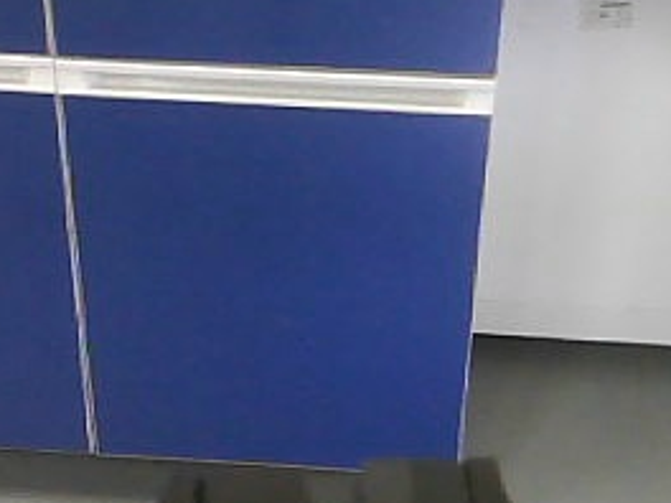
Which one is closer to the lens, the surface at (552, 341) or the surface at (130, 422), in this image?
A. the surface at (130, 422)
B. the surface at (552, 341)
A.
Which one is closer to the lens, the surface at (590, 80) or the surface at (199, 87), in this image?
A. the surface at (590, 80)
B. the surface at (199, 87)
B.
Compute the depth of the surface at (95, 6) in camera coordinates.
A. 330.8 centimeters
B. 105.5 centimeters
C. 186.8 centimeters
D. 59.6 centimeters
B.
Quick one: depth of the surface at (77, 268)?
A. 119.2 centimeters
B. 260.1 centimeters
A.
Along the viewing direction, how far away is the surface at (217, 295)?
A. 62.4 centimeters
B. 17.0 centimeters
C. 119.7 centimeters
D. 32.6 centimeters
C.
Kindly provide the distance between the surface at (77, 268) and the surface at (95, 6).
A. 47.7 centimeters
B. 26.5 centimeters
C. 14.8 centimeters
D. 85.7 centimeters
B.
